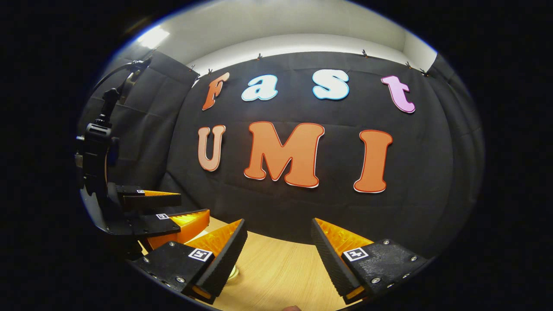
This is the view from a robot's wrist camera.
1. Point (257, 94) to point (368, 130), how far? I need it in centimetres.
61.6 centimetres
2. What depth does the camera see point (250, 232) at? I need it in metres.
0.700 metres
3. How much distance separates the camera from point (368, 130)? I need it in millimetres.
498 millimetres
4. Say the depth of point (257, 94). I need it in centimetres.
70.8 centimetres
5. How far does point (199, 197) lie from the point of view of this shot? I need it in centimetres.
81.4 centimetres
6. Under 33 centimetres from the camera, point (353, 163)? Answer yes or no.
No
